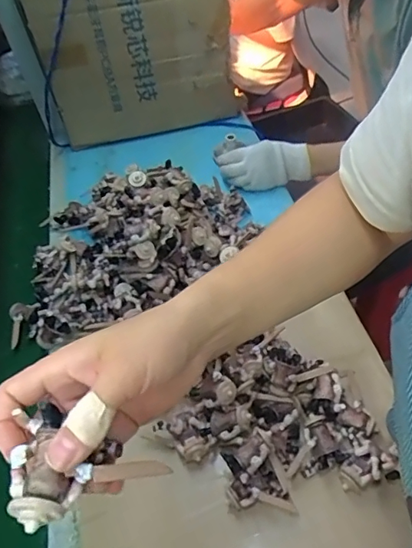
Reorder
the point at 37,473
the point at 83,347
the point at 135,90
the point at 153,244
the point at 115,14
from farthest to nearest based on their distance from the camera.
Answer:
the point at 135,90 > the point at 115,14 > the point at 153,244 > the point at 83,347 > the point at 37,473

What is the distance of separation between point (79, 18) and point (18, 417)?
2.729 ft

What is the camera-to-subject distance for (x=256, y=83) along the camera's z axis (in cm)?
156.9

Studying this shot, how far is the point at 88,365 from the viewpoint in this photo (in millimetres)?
287

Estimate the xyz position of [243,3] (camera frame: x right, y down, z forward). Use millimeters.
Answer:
(85, -611, 1089)

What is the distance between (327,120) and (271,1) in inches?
22.66

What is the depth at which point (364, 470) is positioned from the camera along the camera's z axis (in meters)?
0.538

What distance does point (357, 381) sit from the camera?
621 mm

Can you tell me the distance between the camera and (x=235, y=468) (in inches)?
22.10

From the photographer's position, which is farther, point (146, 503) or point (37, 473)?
point (146, 503)

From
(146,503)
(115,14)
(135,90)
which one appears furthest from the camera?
(135,90)

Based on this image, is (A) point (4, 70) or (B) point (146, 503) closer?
(B) point (146, 503)

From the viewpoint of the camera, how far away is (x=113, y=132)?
107.8cm

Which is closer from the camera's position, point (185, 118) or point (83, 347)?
point (83, 347)

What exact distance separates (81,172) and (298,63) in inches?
36.22

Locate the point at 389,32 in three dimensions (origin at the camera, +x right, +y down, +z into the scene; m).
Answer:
(0.315, -0.415, 0.814)

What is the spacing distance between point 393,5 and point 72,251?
66.3 cm

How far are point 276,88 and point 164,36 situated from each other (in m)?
0.744

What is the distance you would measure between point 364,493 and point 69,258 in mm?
547

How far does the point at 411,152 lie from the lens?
29.6cm

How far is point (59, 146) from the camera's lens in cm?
110.4

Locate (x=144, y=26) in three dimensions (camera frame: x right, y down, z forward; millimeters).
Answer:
(-118, -479, 946)

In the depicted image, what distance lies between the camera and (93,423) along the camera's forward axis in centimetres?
26.5
